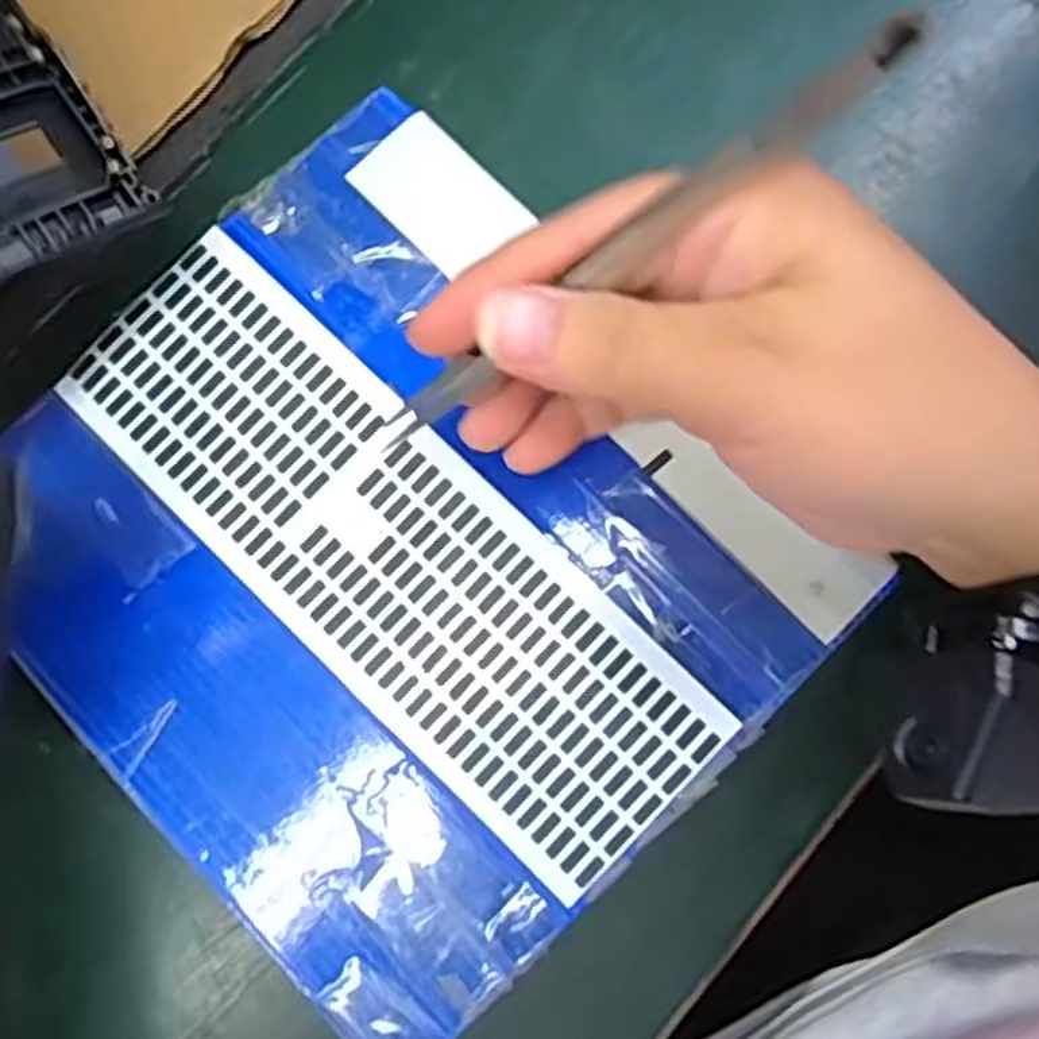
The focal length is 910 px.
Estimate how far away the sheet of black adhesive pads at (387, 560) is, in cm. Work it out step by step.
Opposite edges: (137, 297), (654, 819)
True size ~ 20.0 cm
Size in pixels = sqrt((654 - 137)**2 + (819 - 297)**2) = 735 px
Distance from the camera = focal length * true size / size in pixels = 910 * 20.0 / 735 = 24.8 cm
